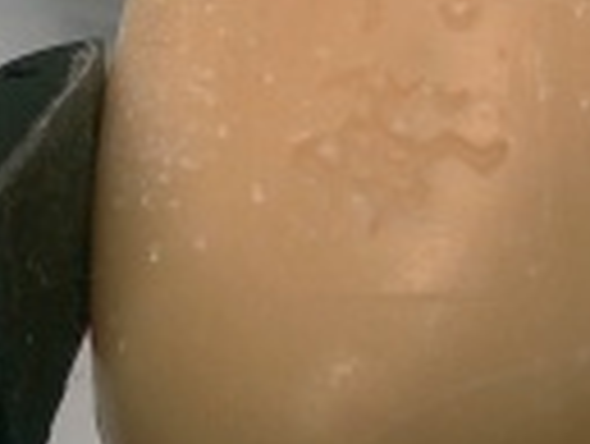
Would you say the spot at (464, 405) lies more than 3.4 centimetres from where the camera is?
yes

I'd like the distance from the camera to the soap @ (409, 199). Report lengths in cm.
Its depth is about 7.9 centimetres.

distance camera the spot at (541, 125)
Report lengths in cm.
Around 8.1 centimetres.

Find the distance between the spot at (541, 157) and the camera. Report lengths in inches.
The depth is 3.2 inches.

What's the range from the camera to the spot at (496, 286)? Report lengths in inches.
3.0 inches or so.

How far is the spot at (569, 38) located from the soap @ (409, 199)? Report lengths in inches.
Roughly 0.8 inches in a straight line.

